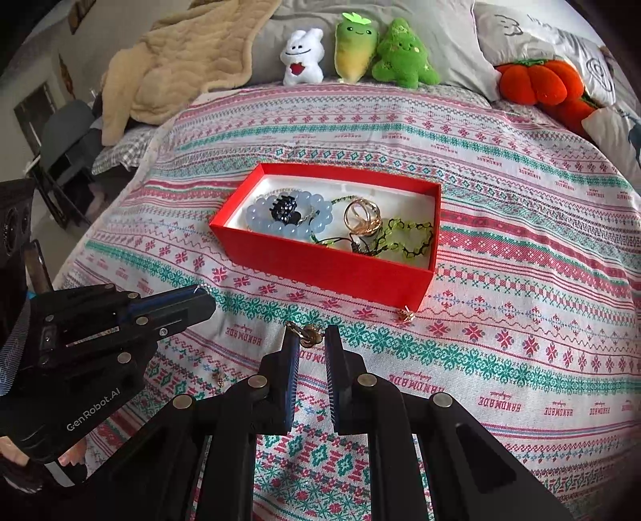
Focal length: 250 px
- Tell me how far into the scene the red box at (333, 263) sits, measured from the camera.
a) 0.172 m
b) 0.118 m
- a
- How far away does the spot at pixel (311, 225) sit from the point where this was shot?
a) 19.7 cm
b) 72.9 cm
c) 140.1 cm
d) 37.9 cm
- a
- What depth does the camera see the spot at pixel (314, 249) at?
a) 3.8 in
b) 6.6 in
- b
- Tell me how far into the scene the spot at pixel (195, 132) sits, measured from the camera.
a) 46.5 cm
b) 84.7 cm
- a
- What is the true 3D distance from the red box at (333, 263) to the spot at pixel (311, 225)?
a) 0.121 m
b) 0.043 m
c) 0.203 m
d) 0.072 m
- b
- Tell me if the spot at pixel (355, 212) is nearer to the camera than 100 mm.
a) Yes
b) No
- b
